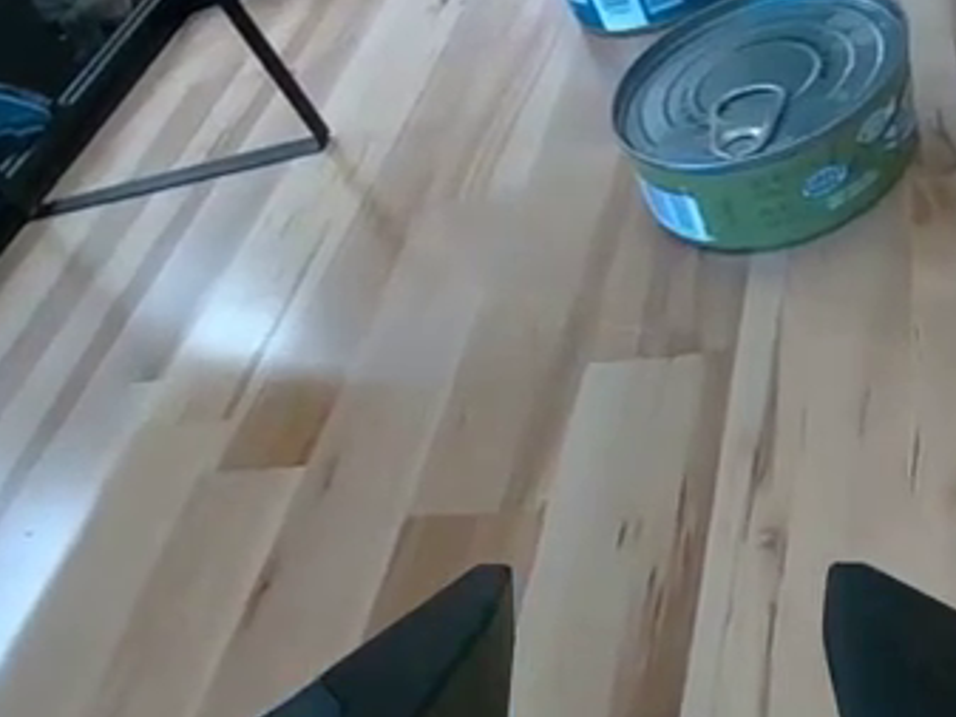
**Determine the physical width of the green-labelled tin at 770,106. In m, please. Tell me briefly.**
For the green-labelled tin at 770,106, the width is 0.077 m.

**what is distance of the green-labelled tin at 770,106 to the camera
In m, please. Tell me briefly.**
In camera coordinates, the green-labelled tin at 770,106 has a depth of 0.250 m.

